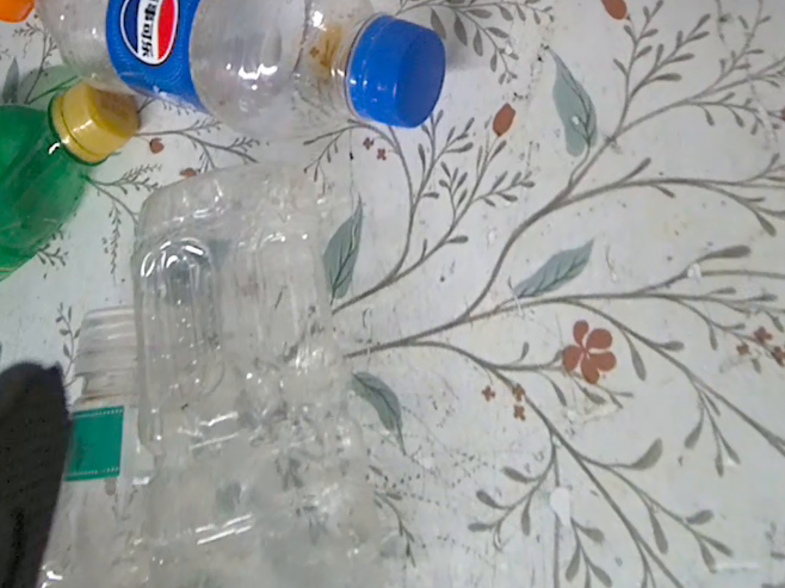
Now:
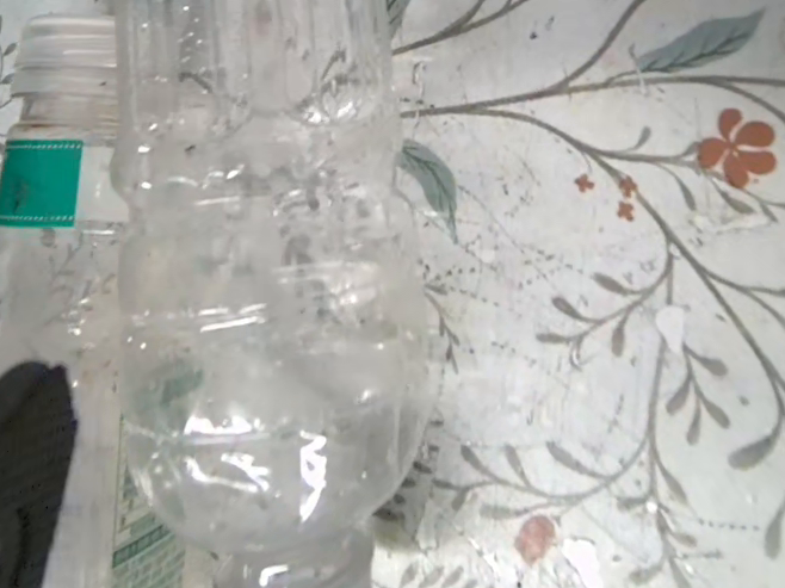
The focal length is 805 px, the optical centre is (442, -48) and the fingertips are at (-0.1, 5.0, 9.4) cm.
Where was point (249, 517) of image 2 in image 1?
out of view
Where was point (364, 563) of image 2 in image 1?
out of view
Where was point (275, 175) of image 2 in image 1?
[270, 415]
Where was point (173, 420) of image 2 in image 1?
out of view
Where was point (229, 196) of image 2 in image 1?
[226, 436]
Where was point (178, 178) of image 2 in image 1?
[179, 429]
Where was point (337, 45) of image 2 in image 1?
[308, 302]
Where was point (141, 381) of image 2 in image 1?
out of view
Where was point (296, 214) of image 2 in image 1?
[290, 444]
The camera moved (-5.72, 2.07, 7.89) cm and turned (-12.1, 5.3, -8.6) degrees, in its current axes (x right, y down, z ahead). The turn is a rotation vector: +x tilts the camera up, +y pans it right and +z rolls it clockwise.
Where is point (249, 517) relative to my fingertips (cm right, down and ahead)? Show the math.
In image 1: out of view, so can't triangulate
Estimated depth ≈ 14.6 cm
Right of the camera ≈ -3.5 cm
Down from the camera ≈ 9.6 cm
From the fingertips = (right, down, depth) - fingertips = (-3.5, 9.6, 14.6) - (-0.1, 5.0, 9.4) = (-3.4, 4.6, 5.2) cm
Is that point where the fingertips would close? no
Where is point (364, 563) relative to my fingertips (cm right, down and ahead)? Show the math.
In image 1: out of view, so can't triangulate
Estimated depth ≈ 16.3 cm
Right of the camera ≈ -1.6 cm
Down from the camera ≈ 11.6 cm
From the fingertips = (right, down, depth) - fingertips = (-1.6, 11.6, 16.3) - (-0.1, 5.0, 9.4) = (-1.5, 6.6, 6.9) cm
Is that point where the fingertips would close? no
